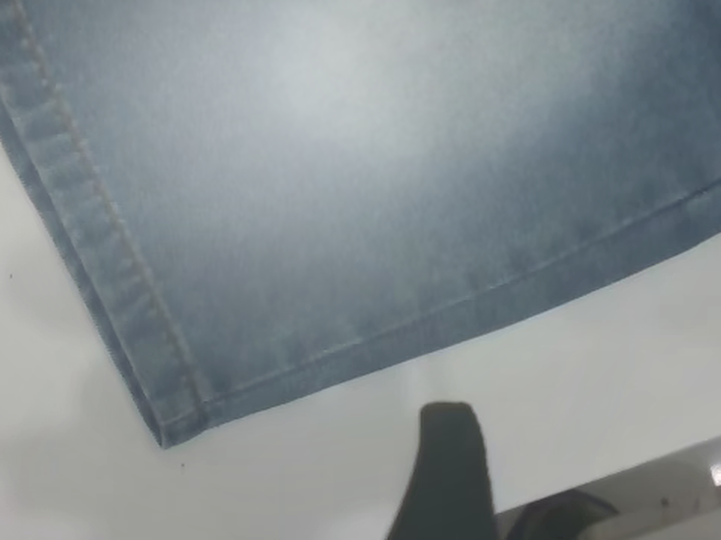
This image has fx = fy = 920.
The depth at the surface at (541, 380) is 12.7 inches.
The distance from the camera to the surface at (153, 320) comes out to 11.9 inches.
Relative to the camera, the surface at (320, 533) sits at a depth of 12.2 inches.
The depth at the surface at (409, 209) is 12.4 inches.
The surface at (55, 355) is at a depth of 11.8 inches.
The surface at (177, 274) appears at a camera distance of 11.9 inches.
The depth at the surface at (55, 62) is 11.7 inches.
